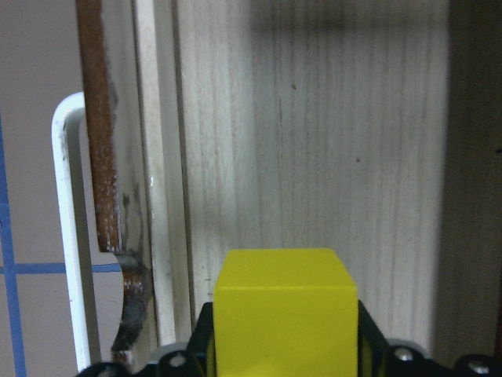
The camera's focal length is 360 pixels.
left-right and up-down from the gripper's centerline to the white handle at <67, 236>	10.3 centimeters left, 3.3 centimeters up.
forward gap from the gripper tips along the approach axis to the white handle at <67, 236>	2.0 centimeters.
